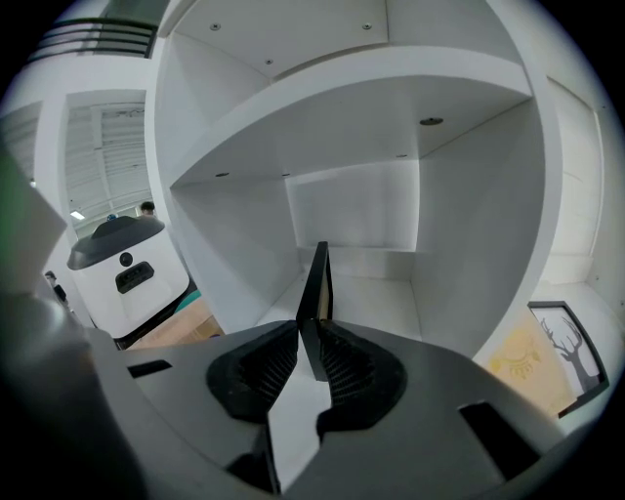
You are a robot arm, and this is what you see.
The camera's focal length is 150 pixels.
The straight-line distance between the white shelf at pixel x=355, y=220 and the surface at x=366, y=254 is 2.9 inches.
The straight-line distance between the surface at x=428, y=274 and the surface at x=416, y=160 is 7.5 inches.
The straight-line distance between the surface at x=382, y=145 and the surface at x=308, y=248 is 10.6 inches.
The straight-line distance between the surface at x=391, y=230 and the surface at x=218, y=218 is 11.7 inches.
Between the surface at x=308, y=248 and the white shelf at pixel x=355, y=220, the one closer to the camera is the white shelf at pixel x=355, y=220.
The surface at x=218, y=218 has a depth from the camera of 6.7 inches.
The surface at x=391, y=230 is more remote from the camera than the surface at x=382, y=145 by 6.0 inches.
